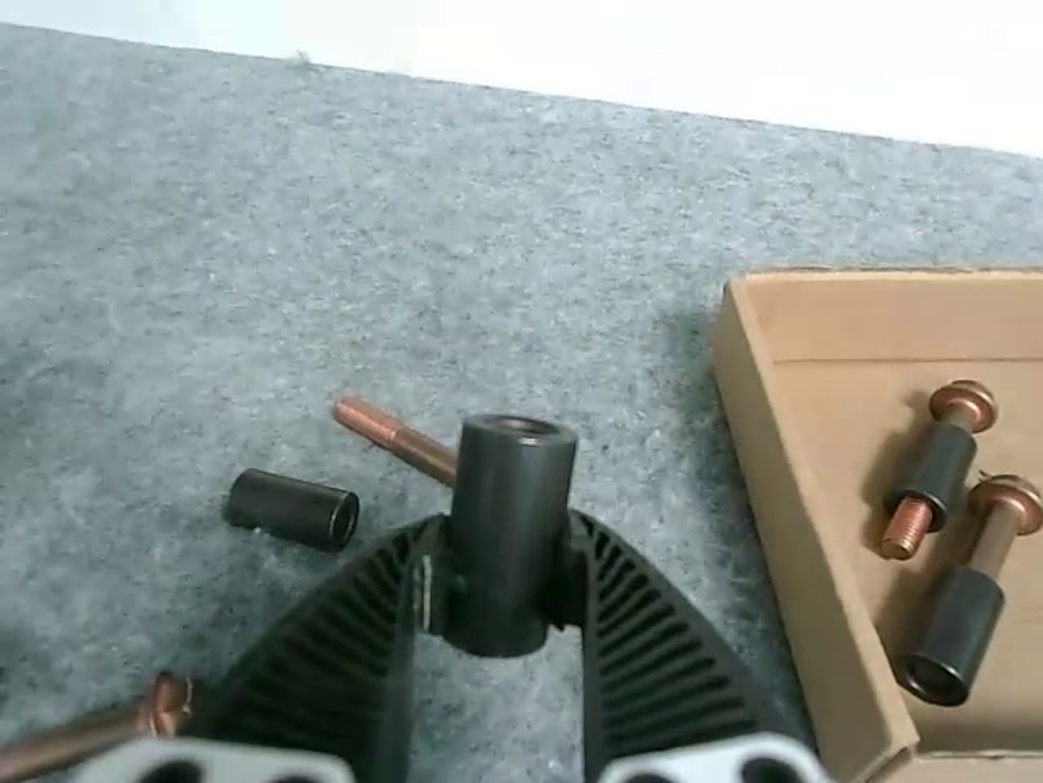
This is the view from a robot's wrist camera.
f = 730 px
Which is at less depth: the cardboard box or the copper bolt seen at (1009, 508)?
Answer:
The copper bolt.
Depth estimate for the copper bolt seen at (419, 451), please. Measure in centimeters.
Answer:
23.2 cm.
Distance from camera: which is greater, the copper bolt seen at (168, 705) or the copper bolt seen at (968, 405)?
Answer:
The copper bolt seen at (968, 405).
